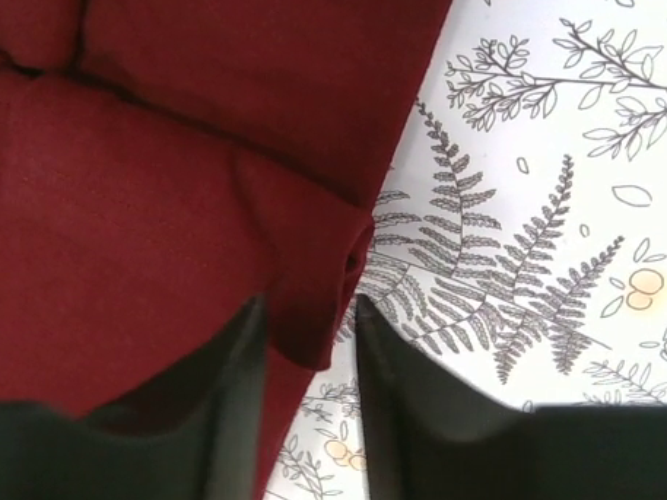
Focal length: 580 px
Depth reading at the maroon cloth seen at (168, 95), in mm?
165 mm.
Depth reading at the point at (60, 137), in mm?
153 mm.
How far is the point at (231, 255) from where the picture was taken, in mm?
153 mm.
